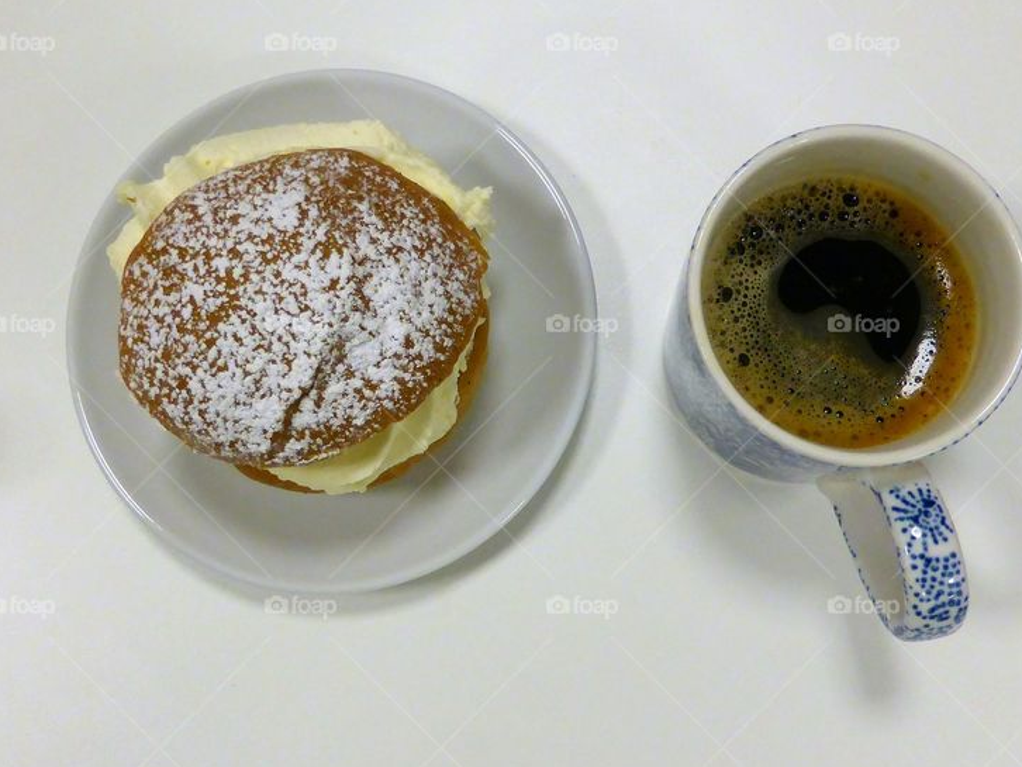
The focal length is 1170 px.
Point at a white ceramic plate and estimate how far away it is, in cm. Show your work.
Position in the image: (472, 453)
Edges: (176, 546), (552, 179)
Size in the image = √((552 - 176)² + (546 - 179)²) = 525 px
Actual size ≈ 15.7 cm
Distance = focal length × actual size / size in the image = 1170 × 15.7 / 525 = 35.0 cm
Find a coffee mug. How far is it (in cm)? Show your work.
Position in the image: (884, 472)
Edges: (855, 125), (897, 636)
Size in the image = √((897 - 855)² + (636 - 125)²) = 513 px
Actual size ≈ 12.4 cm
Distance = focal length × actual size / size in the image = 1170 × 12.4 / 513 = 28.3 cm
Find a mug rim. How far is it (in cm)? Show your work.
Position in the image: (873, 451)
Edges: (839, 124), (881, 465)
Size in the image = √((881 - 839)² + (465 - 124)²) = 344 px
Actual size ≈ 8.1 cm
Distance = focal length × actual size / size in the image = 1170 × 8.1 / 344 = 27.5 cm
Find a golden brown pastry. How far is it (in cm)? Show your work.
Position in the image: (299, 307)
Edges: (121, 358), (484, 256)
Size in the image = √((484 - 121)² + (358 - 256)²) = 377 px
Actual size ≈ 9.7 cm
Distance = focal length × actual size / size in the image = 1170 × 9.7 / 377 = 30.1 cm
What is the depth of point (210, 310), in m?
0.298
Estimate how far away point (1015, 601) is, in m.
0.364
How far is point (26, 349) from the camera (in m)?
0.370
